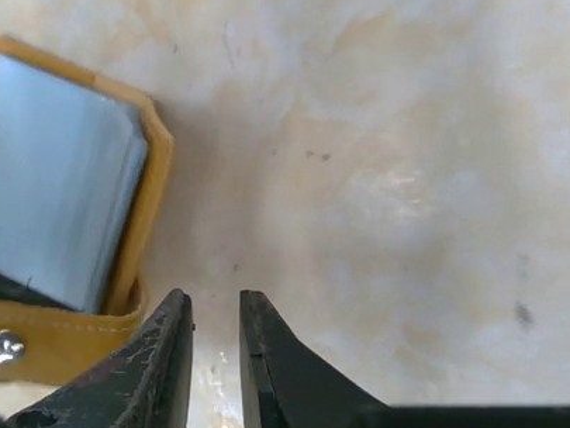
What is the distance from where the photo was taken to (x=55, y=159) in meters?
0.179

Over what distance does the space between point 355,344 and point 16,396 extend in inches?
6.29

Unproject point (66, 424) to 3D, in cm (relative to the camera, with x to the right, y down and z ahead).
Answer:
(-2.6, 2.5, 7.0)

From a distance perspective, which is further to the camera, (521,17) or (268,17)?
(268,17)

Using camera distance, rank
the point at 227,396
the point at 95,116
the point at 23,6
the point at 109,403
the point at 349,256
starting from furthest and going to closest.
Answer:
the point at 23,6, the point at 227,396, the point at 349,256, the point at 95,116, the point at 109,403

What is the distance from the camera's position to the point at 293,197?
0.671ft

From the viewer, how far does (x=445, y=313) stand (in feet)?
0.621

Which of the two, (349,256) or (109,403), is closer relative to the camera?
(109,403)

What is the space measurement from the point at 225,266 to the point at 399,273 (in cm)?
6.1

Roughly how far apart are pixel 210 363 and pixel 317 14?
5.02 inches

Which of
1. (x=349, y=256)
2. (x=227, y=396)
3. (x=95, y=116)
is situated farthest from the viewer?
(x=227, y=396)

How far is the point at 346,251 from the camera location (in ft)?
0.654

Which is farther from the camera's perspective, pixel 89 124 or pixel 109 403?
pixel 89 124

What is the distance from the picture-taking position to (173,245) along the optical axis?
22.4 centimetres

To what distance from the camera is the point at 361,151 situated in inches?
7.66

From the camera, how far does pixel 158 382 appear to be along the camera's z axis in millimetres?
91

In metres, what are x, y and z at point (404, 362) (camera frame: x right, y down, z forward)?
(0.037, 0.047, 0.195)

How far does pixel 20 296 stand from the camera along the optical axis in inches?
5.74

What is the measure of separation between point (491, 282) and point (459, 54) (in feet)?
0.220

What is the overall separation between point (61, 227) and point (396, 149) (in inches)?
4.11

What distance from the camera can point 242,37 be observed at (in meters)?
0.206

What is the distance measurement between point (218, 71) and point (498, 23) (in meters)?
0.090

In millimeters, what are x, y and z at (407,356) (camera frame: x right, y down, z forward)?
(38, 45, 195)
